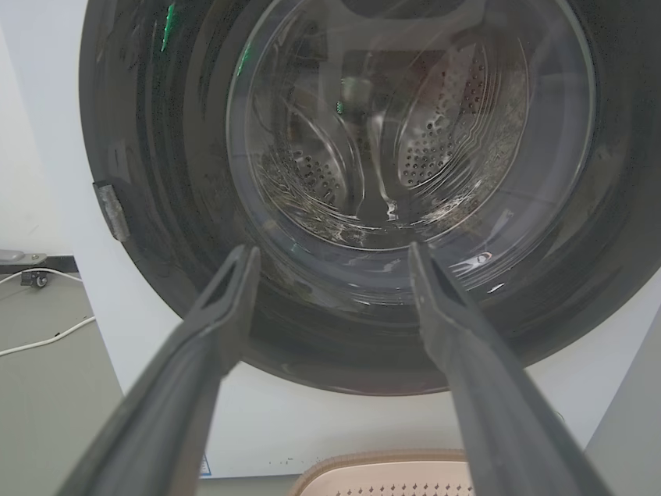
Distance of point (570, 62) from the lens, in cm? 29.8
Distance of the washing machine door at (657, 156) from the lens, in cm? 29.4
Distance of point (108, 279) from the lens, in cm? 37.4
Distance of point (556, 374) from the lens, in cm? 46.4
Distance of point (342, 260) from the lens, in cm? 40.7
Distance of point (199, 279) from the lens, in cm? 34.3
